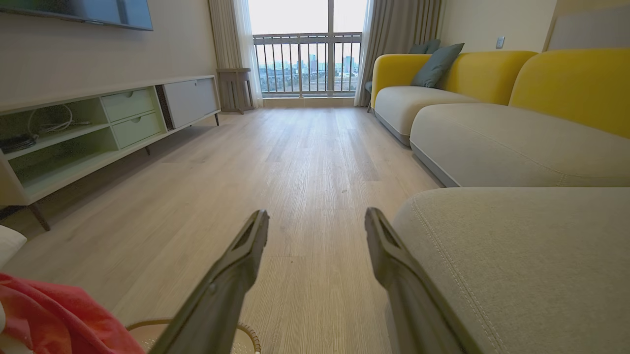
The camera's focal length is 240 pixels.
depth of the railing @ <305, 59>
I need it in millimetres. About 3909mm.
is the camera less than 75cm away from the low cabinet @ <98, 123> No.
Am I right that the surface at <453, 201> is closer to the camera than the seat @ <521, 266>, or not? No.
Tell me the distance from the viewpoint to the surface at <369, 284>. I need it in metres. About 0.717m.
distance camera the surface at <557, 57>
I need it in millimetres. About 1224mm.
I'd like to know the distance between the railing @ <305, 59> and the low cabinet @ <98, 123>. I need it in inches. About 128.1in.
